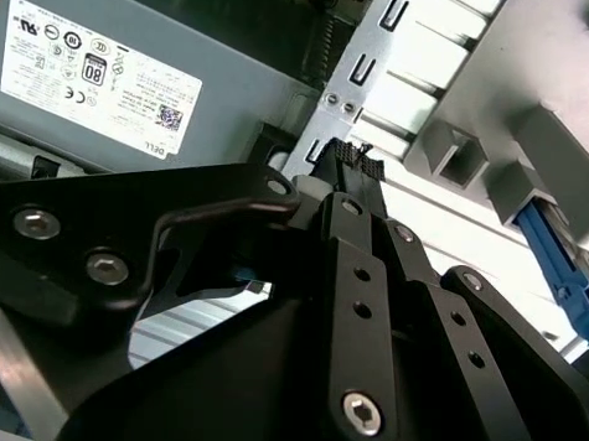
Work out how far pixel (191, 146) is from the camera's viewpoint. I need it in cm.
About 21.7 cm.

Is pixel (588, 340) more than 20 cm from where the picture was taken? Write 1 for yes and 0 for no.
1

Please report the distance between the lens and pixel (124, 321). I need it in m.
About 0.072 m.

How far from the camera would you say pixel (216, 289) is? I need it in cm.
About 10.7 cm.

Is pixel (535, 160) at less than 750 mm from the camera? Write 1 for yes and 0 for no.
1

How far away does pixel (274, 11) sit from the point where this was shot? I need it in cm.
About 26.0 cm.

